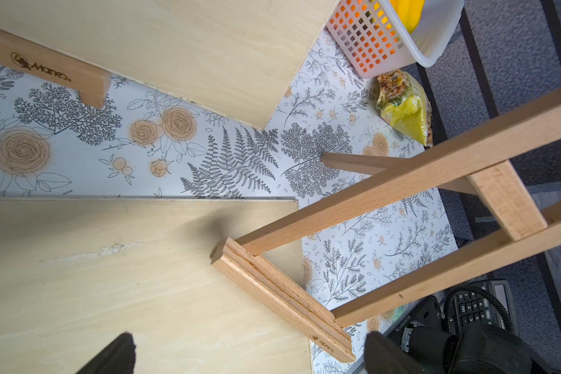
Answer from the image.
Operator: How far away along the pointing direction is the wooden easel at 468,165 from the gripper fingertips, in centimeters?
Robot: 7.2 centimeters
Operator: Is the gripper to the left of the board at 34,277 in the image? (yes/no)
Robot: no
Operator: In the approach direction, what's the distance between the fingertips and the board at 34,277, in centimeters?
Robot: 9.4 centimeters
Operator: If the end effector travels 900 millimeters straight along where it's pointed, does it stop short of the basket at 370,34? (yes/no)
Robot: no
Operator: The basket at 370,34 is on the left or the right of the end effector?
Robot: right
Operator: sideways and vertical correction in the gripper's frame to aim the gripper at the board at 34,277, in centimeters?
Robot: 18.3 centimeters left and 5.4 centimeters down
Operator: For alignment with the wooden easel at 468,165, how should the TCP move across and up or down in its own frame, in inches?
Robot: 5.1 inches right and 1.8 inches up
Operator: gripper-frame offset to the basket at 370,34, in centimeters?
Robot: 19.0 centimeters right, 14.8 centimeters up and 37.4 centimeters forward
